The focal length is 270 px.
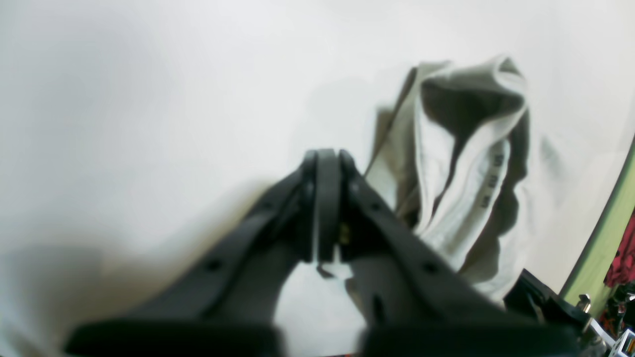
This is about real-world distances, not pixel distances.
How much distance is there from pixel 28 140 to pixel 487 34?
0.932ft

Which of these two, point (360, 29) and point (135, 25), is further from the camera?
point (360, 29)

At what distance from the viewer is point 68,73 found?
10.4cm

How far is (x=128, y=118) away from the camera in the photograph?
117 millimetres

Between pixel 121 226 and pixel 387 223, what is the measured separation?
0.125 metres

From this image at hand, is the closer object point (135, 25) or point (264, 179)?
point (135, 25)

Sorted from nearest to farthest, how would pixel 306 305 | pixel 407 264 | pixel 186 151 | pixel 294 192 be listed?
pixel 407 264, pixel 294 192, pixel 186 151, pixel 306 305

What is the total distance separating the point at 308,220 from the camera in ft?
0.321

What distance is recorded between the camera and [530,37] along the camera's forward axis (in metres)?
0.243

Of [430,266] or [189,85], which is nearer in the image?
[430,266]

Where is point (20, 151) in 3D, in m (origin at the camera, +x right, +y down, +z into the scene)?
(-0.119, -0.012, 0.104)

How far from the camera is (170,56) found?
0.383ft

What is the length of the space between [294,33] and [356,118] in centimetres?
6.1

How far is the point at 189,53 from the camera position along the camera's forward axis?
0.392 ft

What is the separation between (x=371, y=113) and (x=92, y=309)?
189mm

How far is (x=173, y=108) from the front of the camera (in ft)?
0.404

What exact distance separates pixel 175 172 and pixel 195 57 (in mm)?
55

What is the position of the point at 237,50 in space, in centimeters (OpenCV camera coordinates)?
(-4.1, -6.2, 12.8)

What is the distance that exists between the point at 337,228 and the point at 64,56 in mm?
124

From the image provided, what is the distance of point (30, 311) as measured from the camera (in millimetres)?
121

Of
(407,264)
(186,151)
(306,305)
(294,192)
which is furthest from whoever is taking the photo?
(306,305)

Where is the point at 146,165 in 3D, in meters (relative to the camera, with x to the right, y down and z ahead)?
(-0.082, -0.007, 0.125)

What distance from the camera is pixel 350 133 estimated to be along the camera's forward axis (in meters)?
0.172
